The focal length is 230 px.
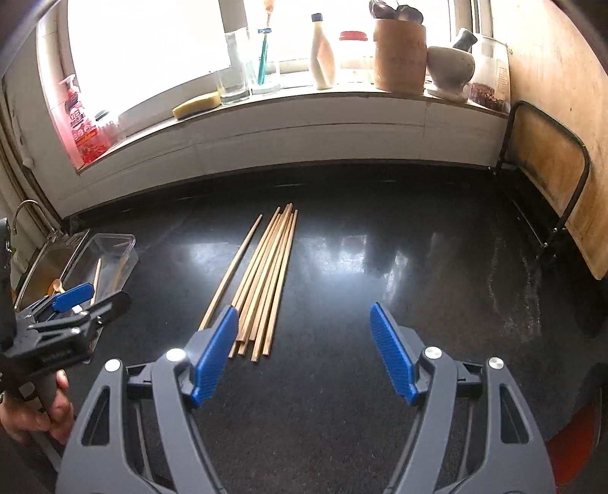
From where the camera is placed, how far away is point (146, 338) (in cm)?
26.0

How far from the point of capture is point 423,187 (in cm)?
40.8

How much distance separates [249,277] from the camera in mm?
311

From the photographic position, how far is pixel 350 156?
1.369ft

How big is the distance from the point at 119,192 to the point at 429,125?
757 millimetres

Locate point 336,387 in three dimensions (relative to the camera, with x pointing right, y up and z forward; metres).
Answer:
(0.031, -0.142, 0.209)

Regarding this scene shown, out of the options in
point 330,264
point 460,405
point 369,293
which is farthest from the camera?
point 330,264

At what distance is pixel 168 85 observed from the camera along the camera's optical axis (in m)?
0.37

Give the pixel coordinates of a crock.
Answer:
[399,57]

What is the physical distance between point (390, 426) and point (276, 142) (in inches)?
18.18

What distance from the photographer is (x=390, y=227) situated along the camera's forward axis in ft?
1.14

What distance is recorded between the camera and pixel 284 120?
368mm

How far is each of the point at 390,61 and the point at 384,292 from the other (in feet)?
1.19

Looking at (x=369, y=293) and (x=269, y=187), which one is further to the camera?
(x=269, y=187)

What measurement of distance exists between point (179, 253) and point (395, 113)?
17.80 inches

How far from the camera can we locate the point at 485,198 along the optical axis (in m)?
0.37

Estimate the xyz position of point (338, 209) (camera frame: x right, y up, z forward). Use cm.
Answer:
(5.5, 6.7, 38.6)

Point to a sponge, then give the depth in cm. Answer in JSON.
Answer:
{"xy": [197, 103], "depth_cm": 34.5}

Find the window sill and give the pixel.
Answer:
[292, 92]
